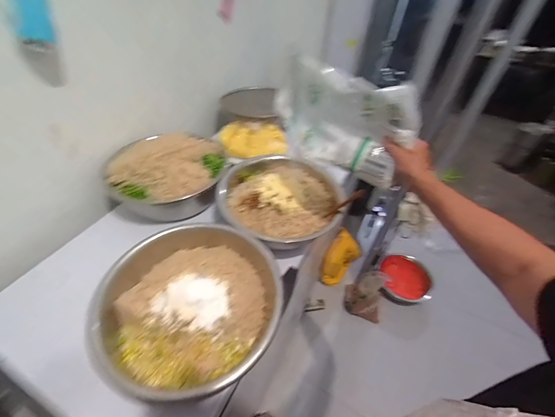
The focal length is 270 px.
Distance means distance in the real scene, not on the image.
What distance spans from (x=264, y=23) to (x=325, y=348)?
68.41 inches

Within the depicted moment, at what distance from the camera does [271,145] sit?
3.856 feet

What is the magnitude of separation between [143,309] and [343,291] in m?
1.25

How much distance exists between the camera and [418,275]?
168.3cm

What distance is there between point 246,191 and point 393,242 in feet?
3.89

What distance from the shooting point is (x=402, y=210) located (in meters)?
1.20

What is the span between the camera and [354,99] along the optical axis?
0.54 metres

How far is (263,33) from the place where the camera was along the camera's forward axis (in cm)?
137.3

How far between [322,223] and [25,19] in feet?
2.80

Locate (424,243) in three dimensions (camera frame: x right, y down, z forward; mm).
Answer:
(889, 211, 1650)

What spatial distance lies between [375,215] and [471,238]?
5.585 ft

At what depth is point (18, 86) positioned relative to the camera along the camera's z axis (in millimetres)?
815

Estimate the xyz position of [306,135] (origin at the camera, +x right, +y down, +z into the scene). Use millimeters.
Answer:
(71, -176, 662)

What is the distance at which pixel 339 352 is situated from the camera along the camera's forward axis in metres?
1.55

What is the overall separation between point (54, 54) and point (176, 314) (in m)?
0.70

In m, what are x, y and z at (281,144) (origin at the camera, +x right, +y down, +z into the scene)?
(0.017, -0.273, 1.161)

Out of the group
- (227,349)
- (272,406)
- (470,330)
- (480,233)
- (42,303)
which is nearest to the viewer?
(480,233)

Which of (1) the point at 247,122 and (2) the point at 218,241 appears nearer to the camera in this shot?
(2) the point at 218,241

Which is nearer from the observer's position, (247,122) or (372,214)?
(247,122)

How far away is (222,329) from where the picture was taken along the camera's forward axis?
595mm

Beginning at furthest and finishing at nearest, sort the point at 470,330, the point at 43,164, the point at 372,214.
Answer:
the point at 372,214 > the point at 470,330 > the point at 43,164

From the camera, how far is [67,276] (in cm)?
79.9

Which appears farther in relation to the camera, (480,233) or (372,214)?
(372,214)
